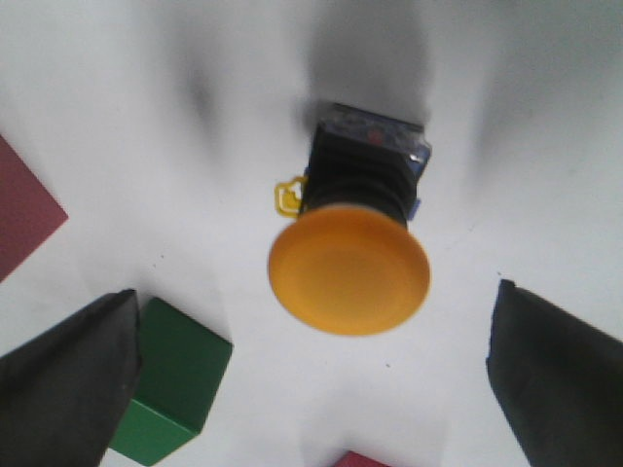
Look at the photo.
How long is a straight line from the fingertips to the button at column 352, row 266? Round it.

3 centimetres

